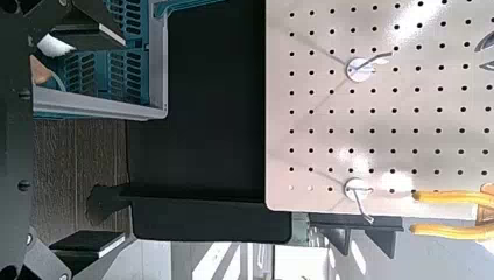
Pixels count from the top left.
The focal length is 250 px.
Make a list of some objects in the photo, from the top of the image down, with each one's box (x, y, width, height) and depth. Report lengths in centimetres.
white pegboard: [267, 0, 227, 219], 35.4 cm
teal plastic crate: [35, 0, 188, 119], 30.4 cm
white pegboard hook: [346, 51, 47, 32], 35.7 cm
white pegboard hook: [345, 178, 29, 46], 36.8 cm
pliers with orange handles: [410, 191, 84, 49], 26.4 cm

